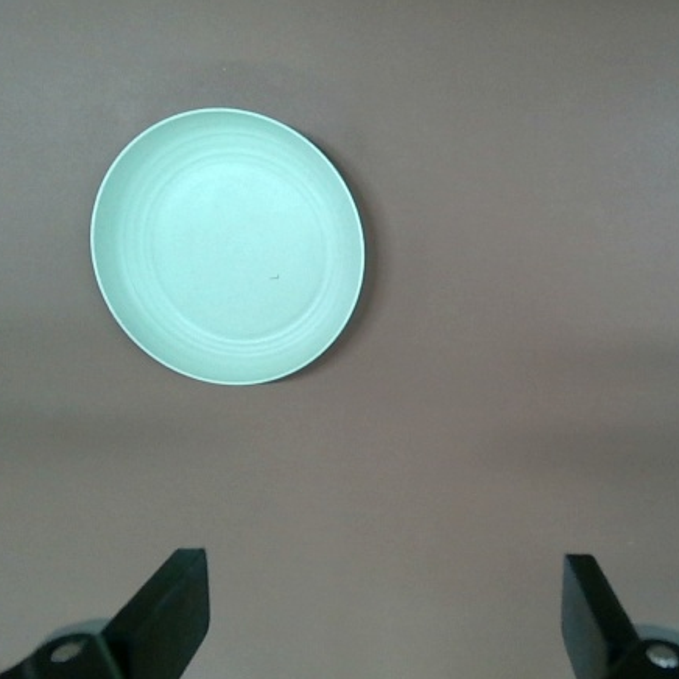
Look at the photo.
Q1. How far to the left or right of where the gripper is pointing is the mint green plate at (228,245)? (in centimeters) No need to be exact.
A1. Estimate: 16 centimeters left.

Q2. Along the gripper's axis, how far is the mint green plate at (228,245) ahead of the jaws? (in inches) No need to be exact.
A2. Around 14 inches to go.

